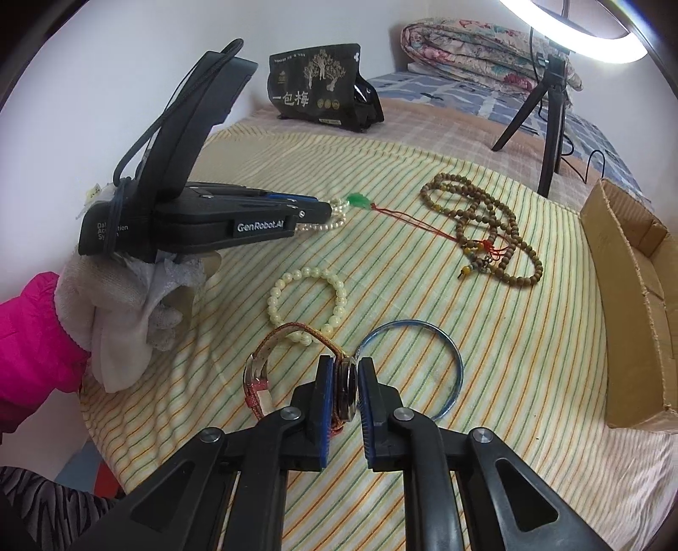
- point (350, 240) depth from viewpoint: 8.4 inches
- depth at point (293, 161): 12.0 inches
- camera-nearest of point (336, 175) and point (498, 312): point (498, 312)
